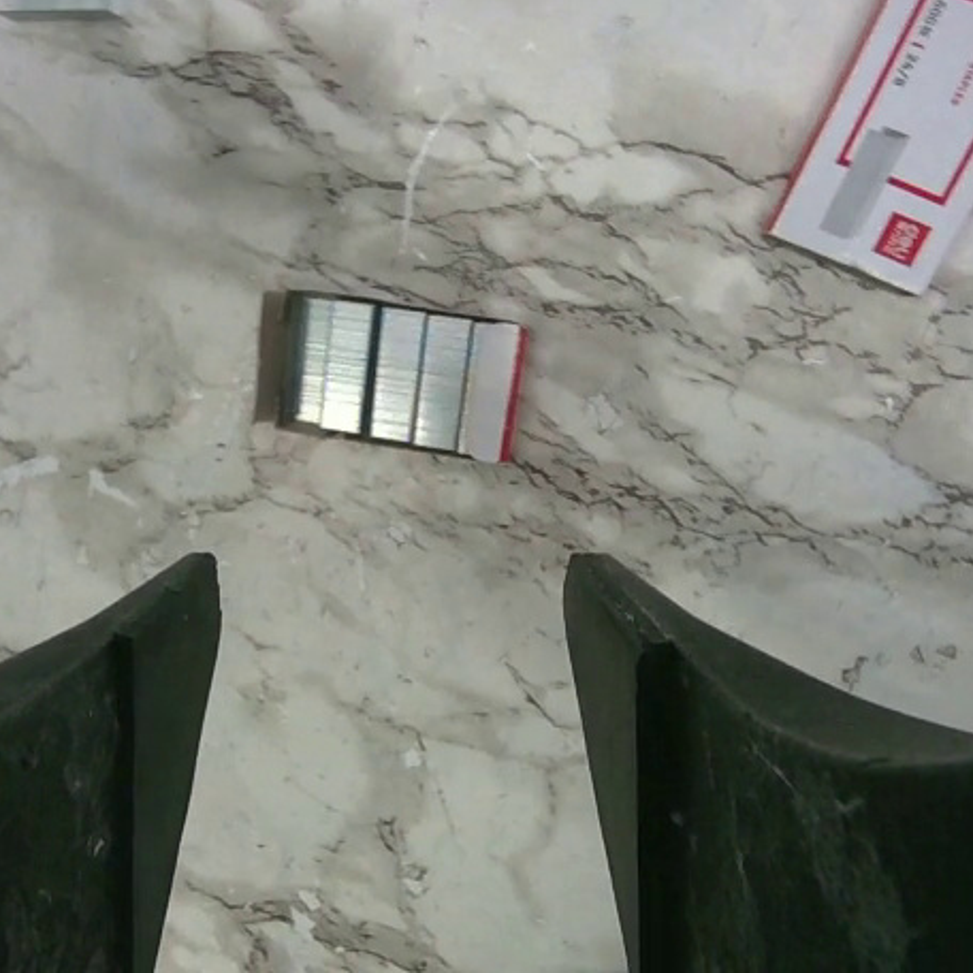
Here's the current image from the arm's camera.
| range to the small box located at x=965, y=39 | 18.7 centimetres. |
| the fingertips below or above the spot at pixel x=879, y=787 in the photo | Above. |
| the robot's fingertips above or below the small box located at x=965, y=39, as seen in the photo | Below. |
